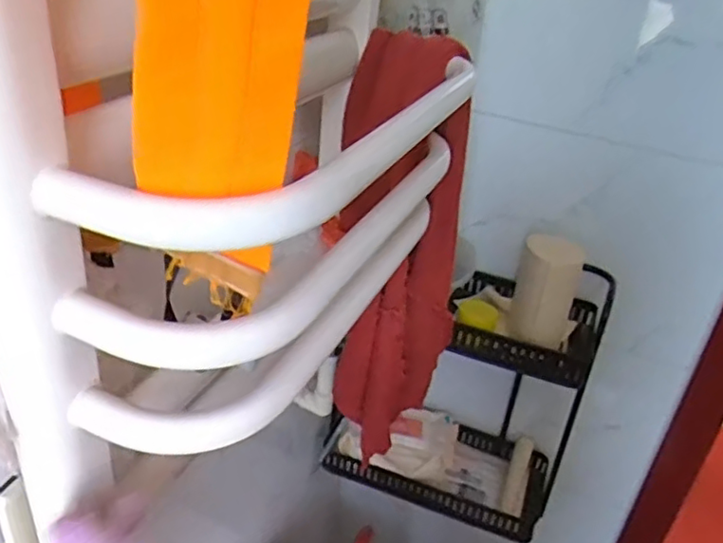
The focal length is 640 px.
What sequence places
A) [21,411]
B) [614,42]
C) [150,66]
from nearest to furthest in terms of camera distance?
1. [150,66]
2. [21,411]
3. [614,42]

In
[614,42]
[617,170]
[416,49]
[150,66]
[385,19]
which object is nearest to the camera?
[150,66]

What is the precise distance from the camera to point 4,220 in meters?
0.282

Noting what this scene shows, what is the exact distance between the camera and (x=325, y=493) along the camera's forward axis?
123.5 centimetres

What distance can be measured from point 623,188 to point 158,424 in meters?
0.768

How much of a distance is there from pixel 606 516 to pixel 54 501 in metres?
0.970

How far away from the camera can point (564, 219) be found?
3.325 feet

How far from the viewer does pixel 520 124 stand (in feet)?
3.310

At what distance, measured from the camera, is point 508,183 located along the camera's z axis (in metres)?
1.062

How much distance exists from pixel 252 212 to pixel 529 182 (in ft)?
2.657

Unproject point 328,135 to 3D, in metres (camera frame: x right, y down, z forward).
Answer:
(-0.032, -0.132, 0.624)

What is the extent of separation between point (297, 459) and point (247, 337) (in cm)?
73.2

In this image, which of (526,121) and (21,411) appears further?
(526,121)

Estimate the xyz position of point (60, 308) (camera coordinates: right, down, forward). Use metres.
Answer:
(-0.145, 0.018, 0.309)

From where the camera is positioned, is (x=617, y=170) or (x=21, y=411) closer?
(x=21, y=411)

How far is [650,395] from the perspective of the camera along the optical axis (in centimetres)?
97.9

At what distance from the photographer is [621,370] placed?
1.009 metres

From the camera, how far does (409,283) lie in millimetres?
657

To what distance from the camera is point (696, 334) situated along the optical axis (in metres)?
0.918

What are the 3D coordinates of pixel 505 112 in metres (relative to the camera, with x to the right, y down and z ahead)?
(0.226, -0.250, 1.011)

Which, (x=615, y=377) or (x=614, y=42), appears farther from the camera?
(x=615, y=377)

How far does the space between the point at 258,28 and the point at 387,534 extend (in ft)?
3.965

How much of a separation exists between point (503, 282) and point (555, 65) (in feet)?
1.024
